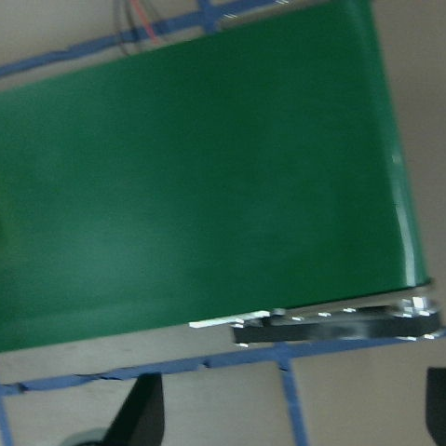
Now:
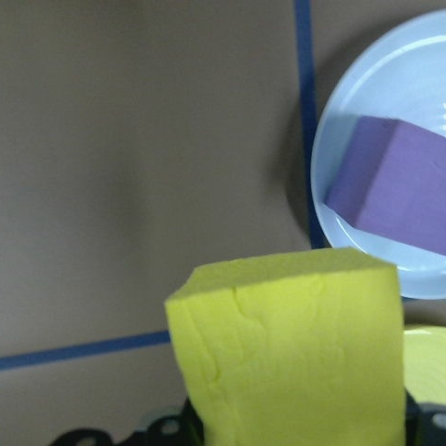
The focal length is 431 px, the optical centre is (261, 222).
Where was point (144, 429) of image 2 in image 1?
on the gripper
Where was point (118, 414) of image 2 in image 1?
out of view
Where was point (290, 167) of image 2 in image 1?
out of view
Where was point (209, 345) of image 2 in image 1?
out of view
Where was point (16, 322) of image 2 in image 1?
out of view
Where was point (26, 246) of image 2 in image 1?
out of view
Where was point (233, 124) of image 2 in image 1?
out of view
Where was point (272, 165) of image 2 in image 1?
out of view
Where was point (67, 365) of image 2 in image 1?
out of view
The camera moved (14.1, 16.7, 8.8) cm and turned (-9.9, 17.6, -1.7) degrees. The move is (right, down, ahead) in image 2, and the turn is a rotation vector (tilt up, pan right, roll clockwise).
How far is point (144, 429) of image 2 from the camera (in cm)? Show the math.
In image 1: it moves with the camera, so can't triangulate
Estimated depth ≈ 11.1 cm
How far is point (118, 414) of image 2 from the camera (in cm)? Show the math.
In image 1: out of view, so can't triangulate
Estimated depth ≈ 31.6 cm
